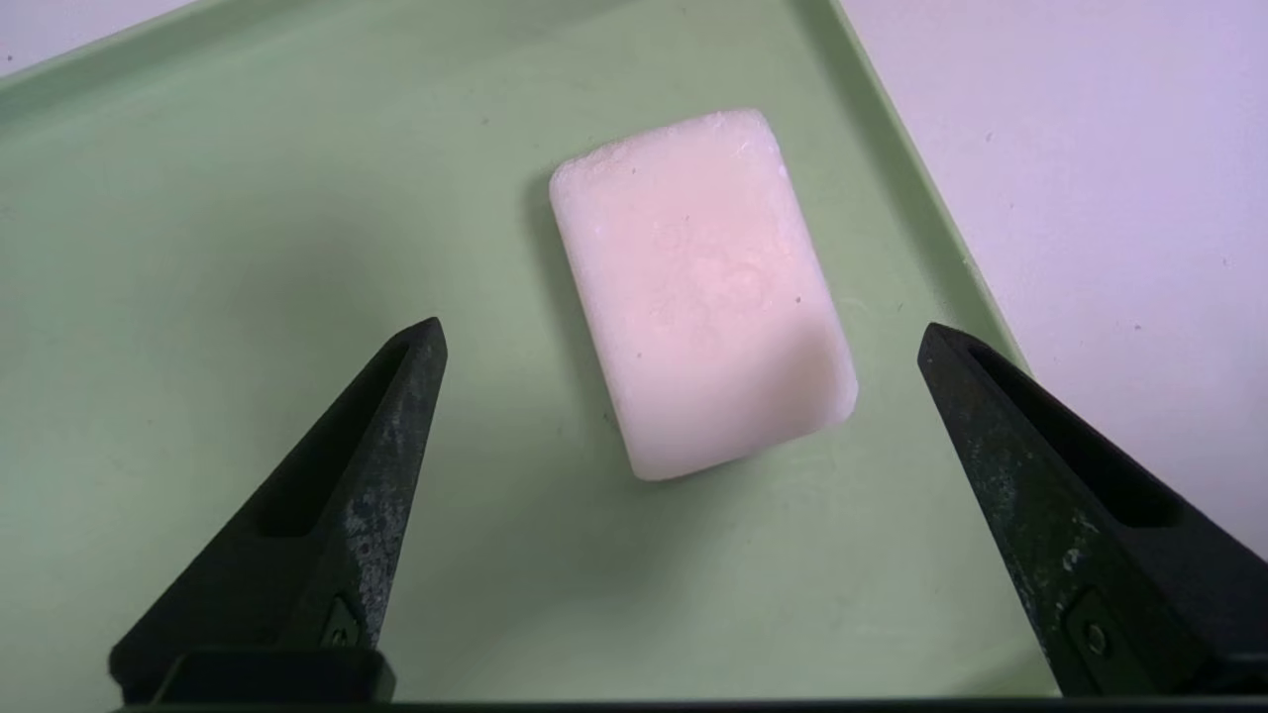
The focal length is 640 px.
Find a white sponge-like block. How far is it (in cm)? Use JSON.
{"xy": [699, 287], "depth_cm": 15.3}
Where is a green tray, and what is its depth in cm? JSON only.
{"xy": [197, 296], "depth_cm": 17.8}
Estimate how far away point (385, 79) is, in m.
0.18
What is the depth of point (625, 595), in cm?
17.2
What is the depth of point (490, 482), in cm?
17.4
